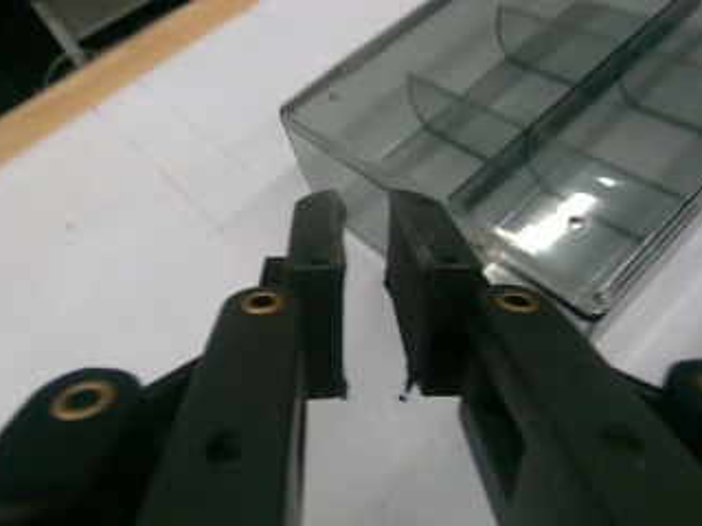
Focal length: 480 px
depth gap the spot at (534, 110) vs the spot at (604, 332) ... 0.060 metres
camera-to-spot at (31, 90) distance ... 1.343 metres
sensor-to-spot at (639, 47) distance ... 0.209 metres
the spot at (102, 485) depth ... 0.052 metres
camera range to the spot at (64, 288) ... 0.205 metres
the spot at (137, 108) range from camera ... 0.275 metres
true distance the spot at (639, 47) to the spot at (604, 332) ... 0.139 metres
